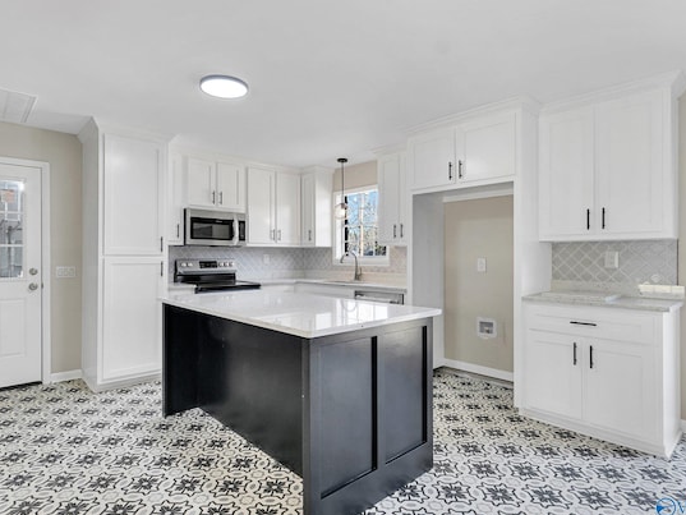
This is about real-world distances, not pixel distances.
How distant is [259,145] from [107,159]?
1.50 m

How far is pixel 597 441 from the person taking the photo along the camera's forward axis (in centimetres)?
287

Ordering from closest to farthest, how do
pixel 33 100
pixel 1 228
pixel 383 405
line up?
pixel 383 405
pixel 33 100
pixel 1 228

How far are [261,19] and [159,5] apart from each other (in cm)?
49

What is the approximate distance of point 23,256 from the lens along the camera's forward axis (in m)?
3.75

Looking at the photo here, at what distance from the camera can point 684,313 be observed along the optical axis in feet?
10.0

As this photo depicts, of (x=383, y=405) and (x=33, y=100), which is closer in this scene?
(x=383, y=405)

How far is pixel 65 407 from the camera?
10.8ft

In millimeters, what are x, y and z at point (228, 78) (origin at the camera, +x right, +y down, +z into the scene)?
(-767, -1190, 2756)

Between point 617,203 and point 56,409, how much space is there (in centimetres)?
447

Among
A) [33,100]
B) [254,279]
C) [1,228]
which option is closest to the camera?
[33,100]

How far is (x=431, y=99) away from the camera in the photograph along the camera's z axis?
3.23 metres

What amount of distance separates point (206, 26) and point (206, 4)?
0.19 m

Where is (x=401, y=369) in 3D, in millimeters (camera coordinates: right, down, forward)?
(310, 598, 2272)

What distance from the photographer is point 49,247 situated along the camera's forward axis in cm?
385

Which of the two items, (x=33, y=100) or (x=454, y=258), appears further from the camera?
(x=454, y=258)

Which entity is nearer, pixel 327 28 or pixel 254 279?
pixel 327 28

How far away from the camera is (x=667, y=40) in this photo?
7.90 ft

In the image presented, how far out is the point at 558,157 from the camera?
333cm

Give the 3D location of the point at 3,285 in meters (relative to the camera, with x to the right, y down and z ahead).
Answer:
(-3.04, 0.25, 3.63)

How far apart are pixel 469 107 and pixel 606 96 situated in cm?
92

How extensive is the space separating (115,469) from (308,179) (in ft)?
13.5

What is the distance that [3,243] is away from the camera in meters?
3.65
